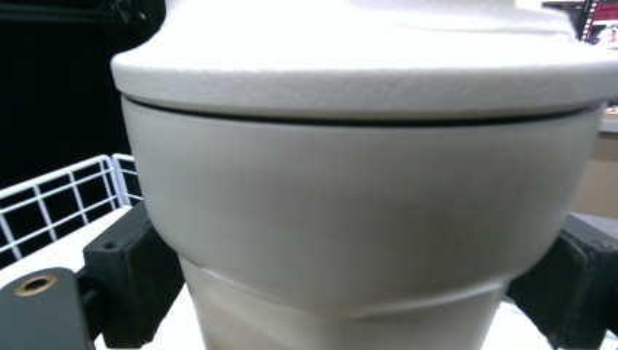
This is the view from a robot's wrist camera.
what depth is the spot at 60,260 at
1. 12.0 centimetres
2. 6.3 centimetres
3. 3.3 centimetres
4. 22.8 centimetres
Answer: 4. 22.8 centimetres
